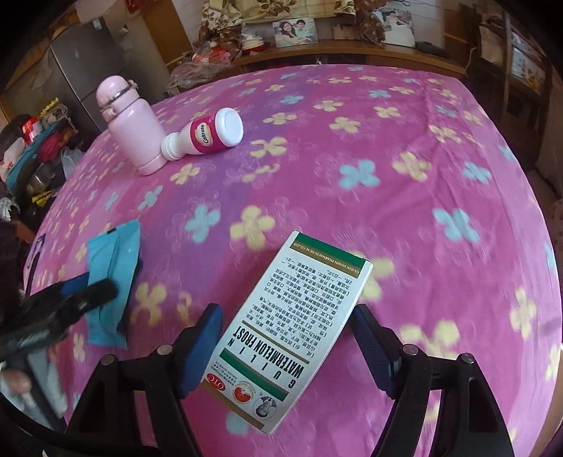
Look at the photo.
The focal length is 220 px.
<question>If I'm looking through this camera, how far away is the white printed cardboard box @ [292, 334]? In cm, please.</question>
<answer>9.7 cm</answer>
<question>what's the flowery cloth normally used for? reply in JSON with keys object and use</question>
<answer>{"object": "flowery cloth", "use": "covering a table to protect and decorate it"}</answer>
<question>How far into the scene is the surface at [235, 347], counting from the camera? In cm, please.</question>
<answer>10.0 cm</answer>
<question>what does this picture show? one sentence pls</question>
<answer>A black robot-style gripper is positioned around a white printed box on a flower-patterned purple surface, with a few other containers nearby.</answer>
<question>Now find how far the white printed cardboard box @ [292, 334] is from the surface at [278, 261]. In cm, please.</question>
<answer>4.0 cm</answer>
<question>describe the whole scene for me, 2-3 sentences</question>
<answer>A white printed box with green bands sits between two black gripper fingers over a purple cloth patterned with yellow and blue flowers. Further back are a pink bottle and a red and white container lying on its side, with a blue packet off to the left. Framed photos and household clutter are visible in the background.</answer>
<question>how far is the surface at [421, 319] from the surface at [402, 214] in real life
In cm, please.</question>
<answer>7.9 cm</answer>
